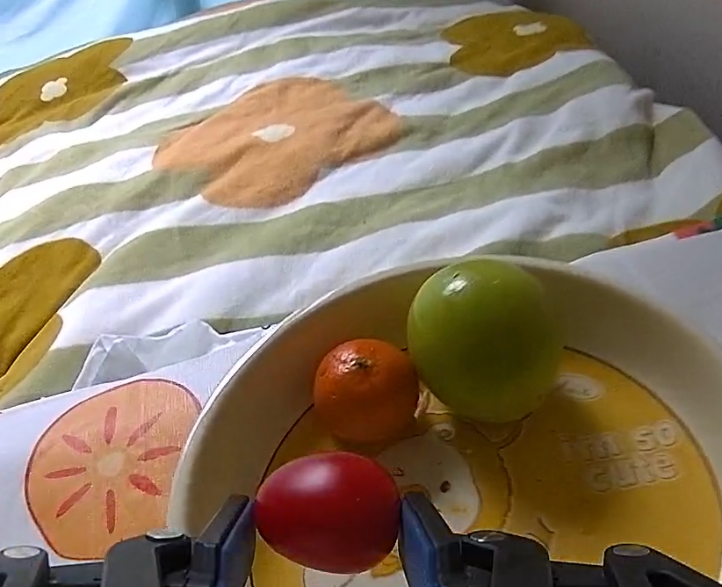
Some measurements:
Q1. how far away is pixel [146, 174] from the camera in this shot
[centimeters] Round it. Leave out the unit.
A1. 73

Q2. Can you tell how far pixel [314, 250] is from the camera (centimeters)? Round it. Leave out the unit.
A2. 61

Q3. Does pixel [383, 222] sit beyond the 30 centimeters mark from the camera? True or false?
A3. True.

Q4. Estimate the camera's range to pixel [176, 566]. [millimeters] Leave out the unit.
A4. 102

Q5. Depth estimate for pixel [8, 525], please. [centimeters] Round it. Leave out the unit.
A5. 22

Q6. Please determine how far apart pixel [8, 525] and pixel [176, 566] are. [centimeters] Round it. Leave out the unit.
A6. 17

